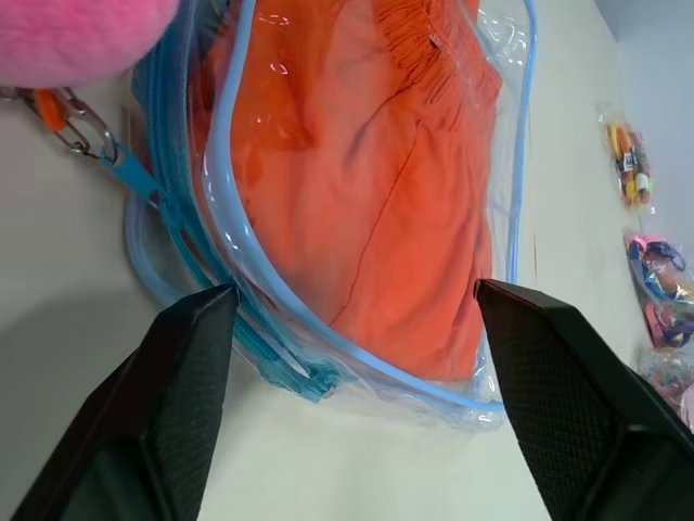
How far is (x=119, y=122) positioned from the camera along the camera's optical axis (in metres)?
0.113

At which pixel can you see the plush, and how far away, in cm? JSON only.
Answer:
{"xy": [75, 33], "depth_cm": 6.6}

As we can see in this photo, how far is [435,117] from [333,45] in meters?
0.066

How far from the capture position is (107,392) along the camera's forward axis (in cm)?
6.3

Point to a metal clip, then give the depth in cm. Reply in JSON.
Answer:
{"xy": [75, 125], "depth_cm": 10.6}

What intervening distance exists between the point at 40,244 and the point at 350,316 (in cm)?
8.6

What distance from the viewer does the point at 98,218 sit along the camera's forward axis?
108 mm

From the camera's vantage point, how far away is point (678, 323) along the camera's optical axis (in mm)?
518

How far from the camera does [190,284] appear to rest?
4.71 inches

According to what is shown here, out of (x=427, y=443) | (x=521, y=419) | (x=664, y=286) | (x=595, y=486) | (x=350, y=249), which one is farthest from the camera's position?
(x=664, y=286)

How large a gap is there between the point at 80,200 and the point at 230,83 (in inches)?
1.86

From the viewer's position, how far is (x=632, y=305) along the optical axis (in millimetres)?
495

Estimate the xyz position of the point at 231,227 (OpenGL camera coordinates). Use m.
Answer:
(-0.026, 0.009, -0.102)

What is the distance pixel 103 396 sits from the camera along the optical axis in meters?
0.062

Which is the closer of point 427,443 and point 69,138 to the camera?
point 69,138

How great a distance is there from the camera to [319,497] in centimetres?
14.0

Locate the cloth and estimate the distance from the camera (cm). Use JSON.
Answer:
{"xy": [369, 195], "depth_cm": 15.1}

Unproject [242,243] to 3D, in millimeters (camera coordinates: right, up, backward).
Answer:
(-23, 5, -103)

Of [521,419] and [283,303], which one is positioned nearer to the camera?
[521,419]
